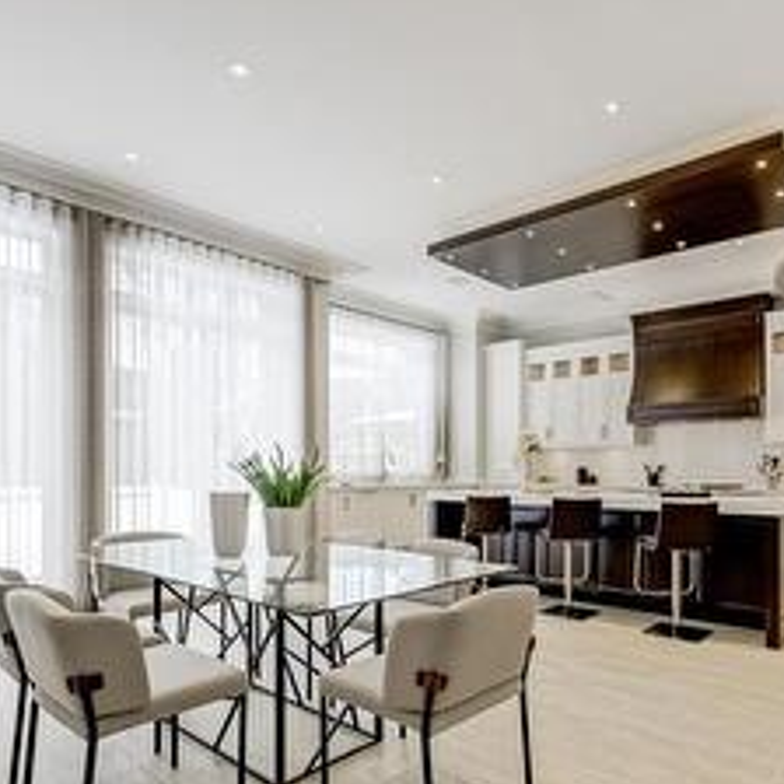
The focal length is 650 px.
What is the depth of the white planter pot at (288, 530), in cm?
291.3
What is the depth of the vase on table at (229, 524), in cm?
296.3
